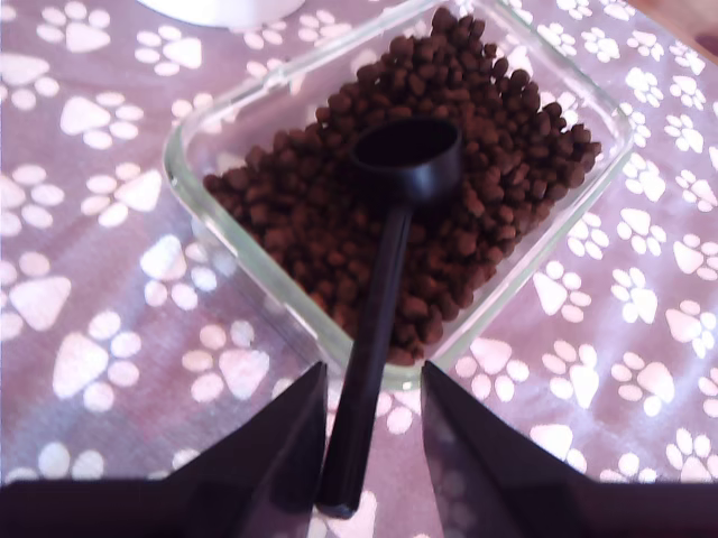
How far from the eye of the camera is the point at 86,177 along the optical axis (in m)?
0.211

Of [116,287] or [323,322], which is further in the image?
[116,287]

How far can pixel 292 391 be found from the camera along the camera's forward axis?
111 millimetres

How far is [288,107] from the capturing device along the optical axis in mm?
197

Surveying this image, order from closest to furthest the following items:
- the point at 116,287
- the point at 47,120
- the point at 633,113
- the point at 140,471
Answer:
the point at 140,471 < the point at 116,287 < the point at 47,120 < the point at 633,113

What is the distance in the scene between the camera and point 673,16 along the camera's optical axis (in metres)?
0.423

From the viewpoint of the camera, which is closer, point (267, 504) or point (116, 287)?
point (267, 504)

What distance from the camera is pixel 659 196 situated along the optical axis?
1.035 ft

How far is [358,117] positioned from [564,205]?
0.097 meters

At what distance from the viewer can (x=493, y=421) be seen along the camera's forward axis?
9.8cm

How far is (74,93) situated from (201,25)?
7.7 cm

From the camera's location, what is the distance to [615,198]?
0.303m

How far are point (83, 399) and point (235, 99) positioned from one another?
0.382 feet

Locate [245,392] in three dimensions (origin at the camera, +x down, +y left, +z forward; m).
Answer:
(0.046, 0.046, 0.194)

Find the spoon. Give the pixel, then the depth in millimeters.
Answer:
(387, 263), 162 millimeters

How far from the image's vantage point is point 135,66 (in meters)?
0.243

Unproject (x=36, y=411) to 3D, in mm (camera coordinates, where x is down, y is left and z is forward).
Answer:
(47, 111, 171)

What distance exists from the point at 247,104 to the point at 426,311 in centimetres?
9.5
